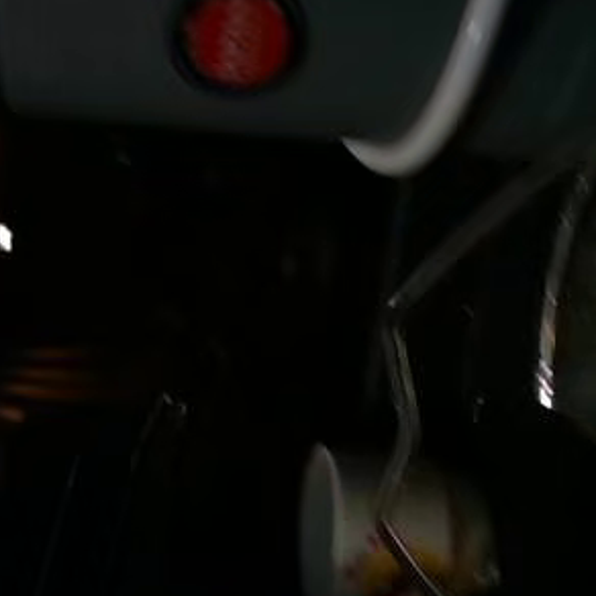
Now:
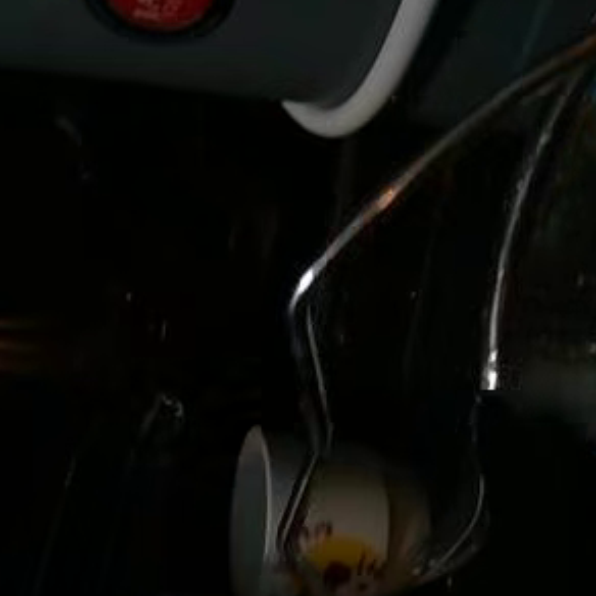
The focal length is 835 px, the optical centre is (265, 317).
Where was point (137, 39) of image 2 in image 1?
[215, 95]
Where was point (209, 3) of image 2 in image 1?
[282, 61]
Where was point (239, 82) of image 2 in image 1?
[304, 129]
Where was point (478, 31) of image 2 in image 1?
[525, 78]
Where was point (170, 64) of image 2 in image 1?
[243, 115]
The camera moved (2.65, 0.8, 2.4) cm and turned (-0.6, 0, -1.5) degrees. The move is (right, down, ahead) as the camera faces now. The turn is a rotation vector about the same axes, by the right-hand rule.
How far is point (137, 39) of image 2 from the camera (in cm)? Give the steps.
In image 1: (215, 95)
Lens distortion: small
With the camera's turn undone = (215, 95) rotated by (0.6, 0, 1.5) degrees = (221, 84)
Shift in x = 221 - 137 = 84 px
Pixels from centre = 221 - 265 = -44 px
Depth = (focal length * move right - pixels from centre * move ahead) / shift = (835 * 2.65 - (-44) * 2.4) / 84 = (2212.75 - (-105.6)) / 84 = 2318.35 / 84 = 27.6 cm
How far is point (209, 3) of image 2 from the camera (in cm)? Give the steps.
In image 1: (282, 61)
Lens distortion: small
With the camera's turn undone = (282, 61) rotated by (0.6, 0, 1.5) degrees = (289, 52)
Shift in x = 289 - 209 = 80 px
Pixels from centre = 289 - 265 = 24 px
Depth = (focal length * move right - pixels from centre * move ahead) / shift = (835 * 2.65 - 24 * 2.4) / 80 = (2212.75 - 57.6) / 80 = 2155.15 / 80 = 26.9 cm
